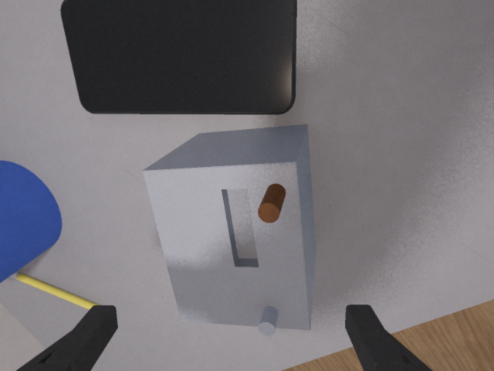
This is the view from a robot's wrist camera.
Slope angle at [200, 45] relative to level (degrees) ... 0
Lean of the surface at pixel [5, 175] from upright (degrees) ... 0
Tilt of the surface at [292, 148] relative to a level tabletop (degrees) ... 90
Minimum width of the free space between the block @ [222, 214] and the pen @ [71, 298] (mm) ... 140
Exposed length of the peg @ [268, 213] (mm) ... 21
